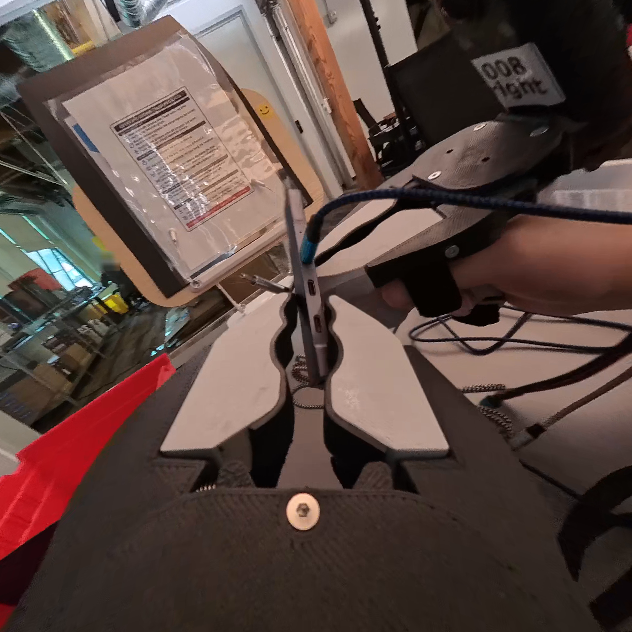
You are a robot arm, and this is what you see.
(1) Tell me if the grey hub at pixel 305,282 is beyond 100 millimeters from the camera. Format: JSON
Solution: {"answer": true}
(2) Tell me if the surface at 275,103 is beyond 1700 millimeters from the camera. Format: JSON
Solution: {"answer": true}
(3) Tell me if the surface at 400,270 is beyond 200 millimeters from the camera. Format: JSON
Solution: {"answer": false}
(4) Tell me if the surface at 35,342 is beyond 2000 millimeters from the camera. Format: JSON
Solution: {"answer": true}
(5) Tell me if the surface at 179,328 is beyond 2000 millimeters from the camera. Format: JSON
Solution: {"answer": true}
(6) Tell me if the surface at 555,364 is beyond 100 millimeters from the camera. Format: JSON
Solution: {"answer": true}
